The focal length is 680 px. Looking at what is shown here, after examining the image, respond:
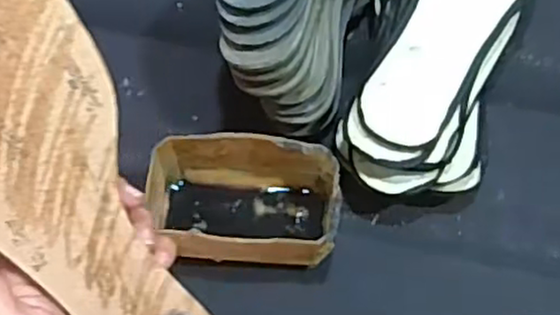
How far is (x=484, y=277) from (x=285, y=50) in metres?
0.219

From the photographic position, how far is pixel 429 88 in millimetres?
460

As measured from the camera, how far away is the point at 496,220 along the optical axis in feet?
1.641

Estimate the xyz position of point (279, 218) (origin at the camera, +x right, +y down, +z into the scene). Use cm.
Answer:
(-0.1, 4.5, 49.2)

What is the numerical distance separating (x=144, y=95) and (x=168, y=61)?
3.6 centimetres

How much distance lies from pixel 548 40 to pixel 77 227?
0.438 metres

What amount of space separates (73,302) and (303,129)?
0.252m

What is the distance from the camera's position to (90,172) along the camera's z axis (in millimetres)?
300

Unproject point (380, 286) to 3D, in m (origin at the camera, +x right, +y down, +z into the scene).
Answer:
(0.071, 0.092, 0.481)

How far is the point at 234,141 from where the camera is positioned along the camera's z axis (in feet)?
1.510

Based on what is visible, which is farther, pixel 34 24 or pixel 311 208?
pixel 311 208

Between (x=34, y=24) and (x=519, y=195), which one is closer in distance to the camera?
(x=34, y=24)

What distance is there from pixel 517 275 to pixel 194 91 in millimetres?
279

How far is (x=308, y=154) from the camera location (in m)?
0.453

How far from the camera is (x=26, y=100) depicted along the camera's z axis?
281mm

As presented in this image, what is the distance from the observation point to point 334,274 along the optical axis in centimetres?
48.4

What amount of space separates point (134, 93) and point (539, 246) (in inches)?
12.90

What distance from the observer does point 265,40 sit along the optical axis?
422 mm

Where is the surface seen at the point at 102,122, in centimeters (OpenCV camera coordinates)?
(-8.0, -1.5, 29.9)

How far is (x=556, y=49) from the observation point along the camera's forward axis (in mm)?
578
